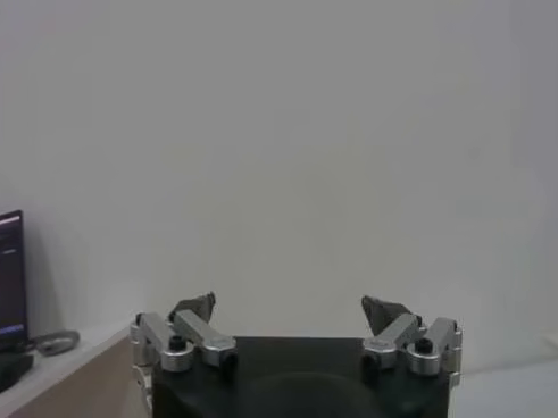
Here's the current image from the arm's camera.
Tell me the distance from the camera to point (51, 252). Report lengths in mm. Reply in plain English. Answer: From the lens, point (51, 252) is about 730 mm away.
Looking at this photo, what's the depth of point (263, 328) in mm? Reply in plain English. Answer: The image puts point (263, 328) at a depth of 664 mm.
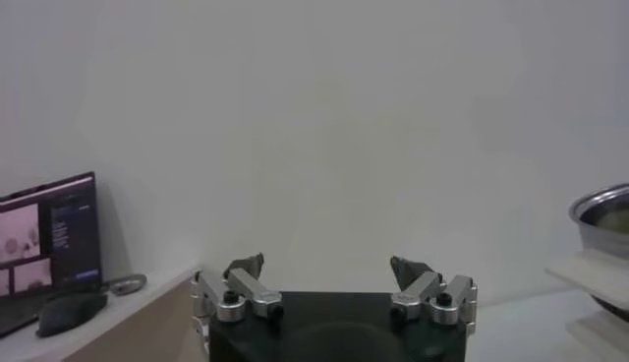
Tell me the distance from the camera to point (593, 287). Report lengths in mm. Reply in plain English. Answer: From the lens, point (593, 287) is about 235 mm away.
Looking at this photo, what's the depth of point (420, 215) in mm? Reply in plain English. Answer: The image puts point (420, 215) at a depth of 627 mm.
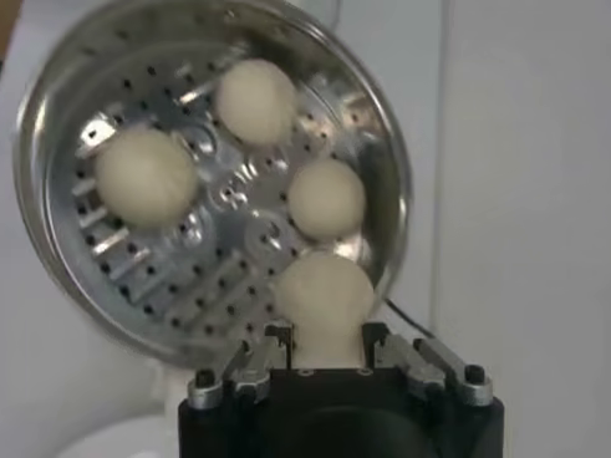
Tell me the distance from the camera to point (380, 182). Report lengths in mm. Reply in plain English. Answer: From the lens, point (380, 182) is about 374 mm away.
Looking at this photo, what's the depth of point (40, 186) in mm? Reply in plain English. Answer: The image puts point (40, 186) at a depth of 287 mm.
